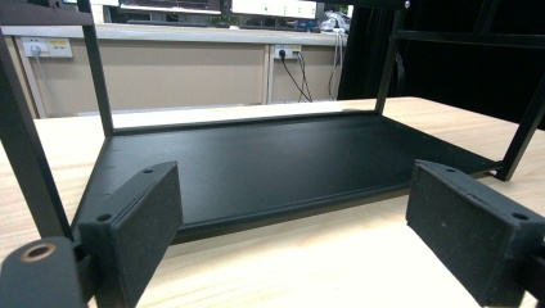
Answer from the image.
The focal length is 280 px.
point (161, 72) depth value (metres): 1.3
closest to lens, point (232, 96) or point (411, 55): point (411, 55)
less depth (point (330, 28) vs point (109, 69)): point (109, 69)
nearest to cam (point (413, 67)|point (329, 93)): point (413, 67)
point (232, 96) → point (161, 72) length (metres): 0.4
